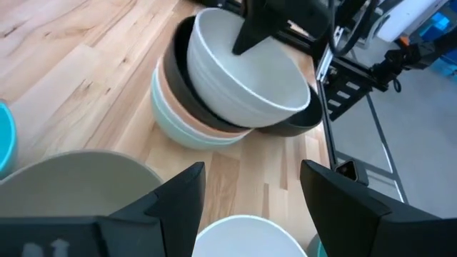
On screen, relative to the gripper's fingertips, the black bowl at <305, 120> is higher.
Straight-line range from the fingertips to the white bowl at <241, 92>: 0.12 m.
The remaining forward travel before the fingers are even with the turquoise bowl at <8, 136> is 0.09 m.
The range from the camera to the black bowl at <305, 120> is 0.44 m.
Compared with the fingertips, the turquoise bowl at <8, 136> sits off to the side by 0.21 m to the left.
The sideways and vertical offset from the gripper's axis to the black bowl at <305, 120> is 0.13 m to the right and 0.08 m down.
